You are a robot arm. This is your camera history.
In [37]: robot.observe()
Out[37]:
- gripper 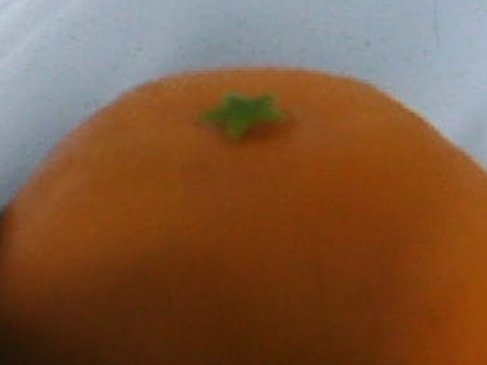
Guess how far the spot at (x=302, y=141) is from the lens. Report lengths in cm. 9.1 centimeters
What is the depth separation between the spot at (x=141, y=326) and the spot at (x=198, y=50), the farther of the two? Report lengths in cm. 9.9 centimeters
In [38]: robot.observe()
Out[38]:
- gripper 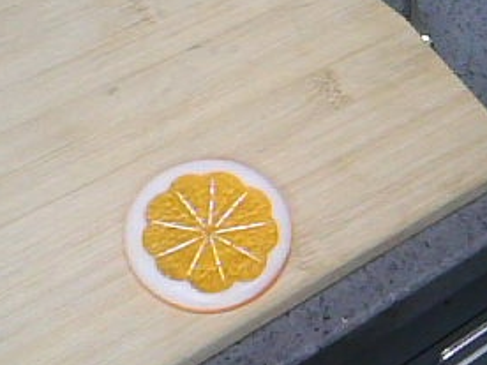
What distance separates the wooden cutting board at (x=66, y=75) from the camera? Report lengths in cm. 34.8 centimeters
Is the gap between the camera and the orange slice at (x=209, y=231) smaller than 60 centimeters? Yes
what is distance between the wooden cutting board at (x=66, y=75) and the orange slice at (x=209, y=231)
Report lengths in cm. 9.2 centimeters
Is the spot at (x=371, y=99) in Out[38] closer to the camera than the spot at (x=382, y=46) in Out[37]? No
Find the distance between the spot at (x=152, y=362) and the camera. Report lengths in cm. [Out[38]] 29.4 centimeters
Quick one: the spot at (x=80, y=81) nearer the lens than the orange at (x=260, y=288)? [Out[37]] No
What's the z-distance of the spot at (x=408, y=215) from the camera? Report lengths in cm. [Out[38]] 31.9 centimeters
